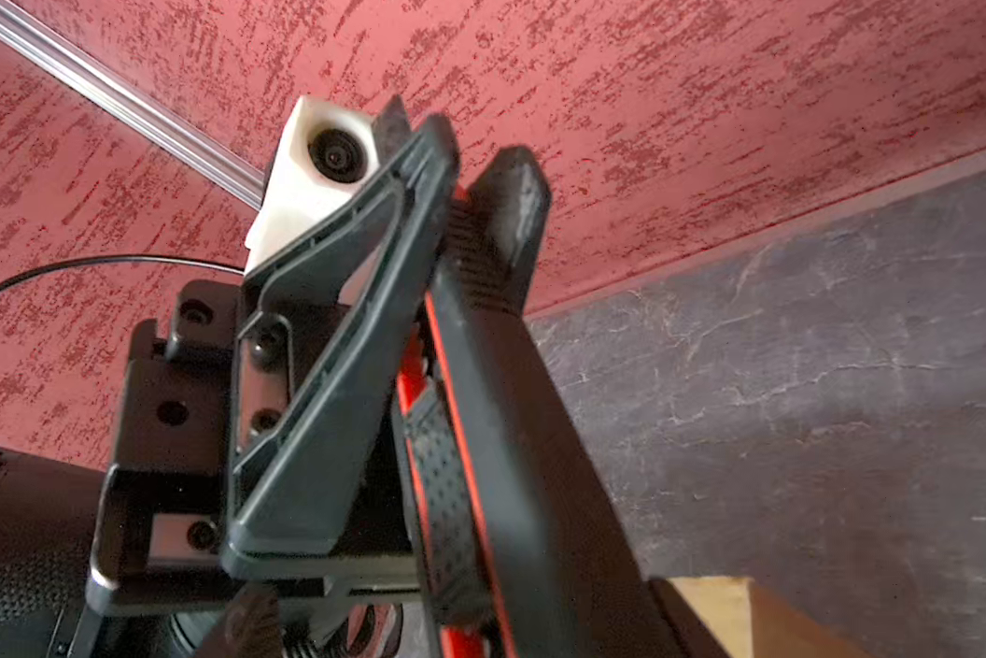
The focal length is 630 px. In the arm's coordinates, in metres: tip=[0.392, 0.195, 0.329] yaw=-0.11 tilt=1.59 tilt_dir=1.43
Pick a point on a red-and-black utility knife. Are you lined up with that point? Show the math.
Red-and-black utility knife: pixel (529, 490)
Where the gripper would land if lowered vertically: (438, 618)
Offset right in the picture ≈ 0.029 m
Offset up in the picture ≈ -0.005 m (measured in the arm's xy plane; from this camera angle, the point appears above the landing spot)
Picture right, in the arm's axes = (cos(yaw), sin(yaw)) = (cos(-0.11), sin(-0.11)) = (0.994, -0.110)
Picture up, in the arm's axes = (-sin(yaw), cos(yaw)) = (0.110, 0.994)
Move = offset right × picture right + offset up × picture up = 0.029 × (0.994, -0.110) + (-0.005) × (0.110, 0.994) = (0.028, -0.008) m
Goal = tip + move = (0.392, 0.195) + (0.028, -0.008) = (0.420, 0.187) m
Length of the move = √(0.028² + (-0.008)²) = 0.029 m
Lined up (within 0.02 m)? 0.029 ≥ 0.02, so no
